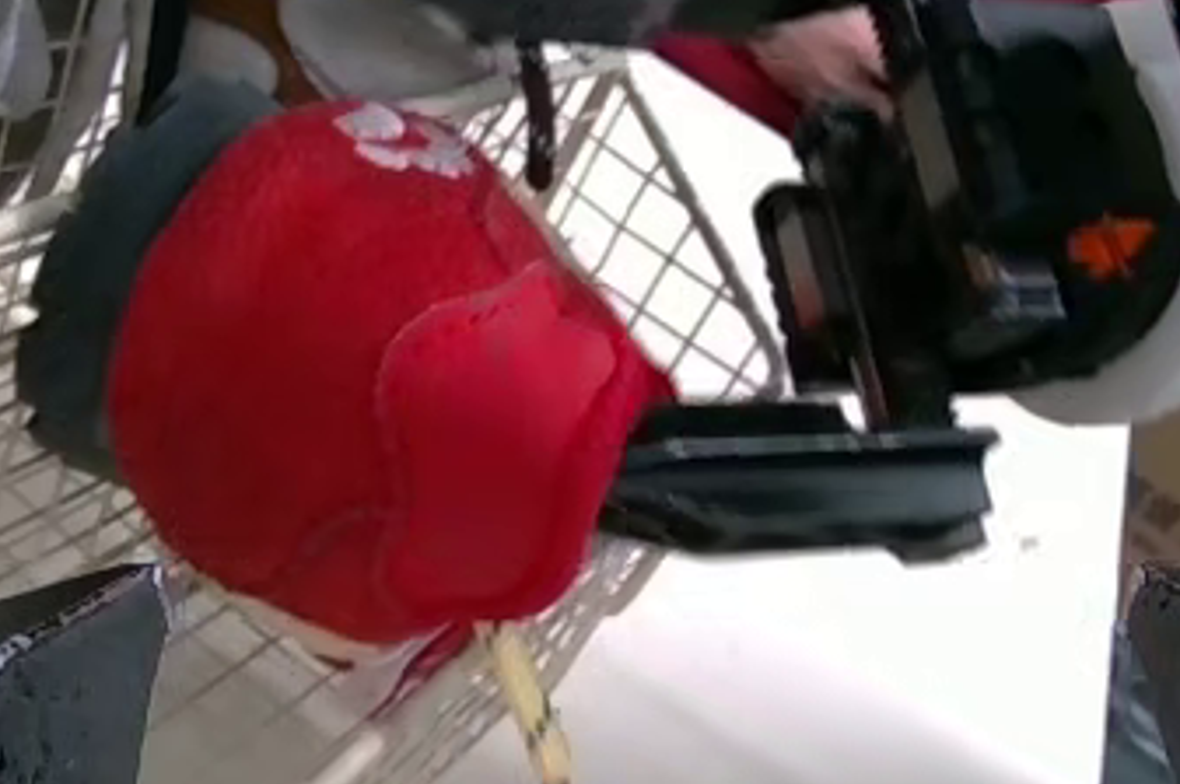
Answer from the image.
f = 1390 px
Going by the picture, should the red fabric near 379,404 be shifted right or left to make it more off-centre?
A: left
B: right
A
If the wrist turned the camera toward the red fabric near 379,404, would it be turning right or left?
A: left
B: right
A
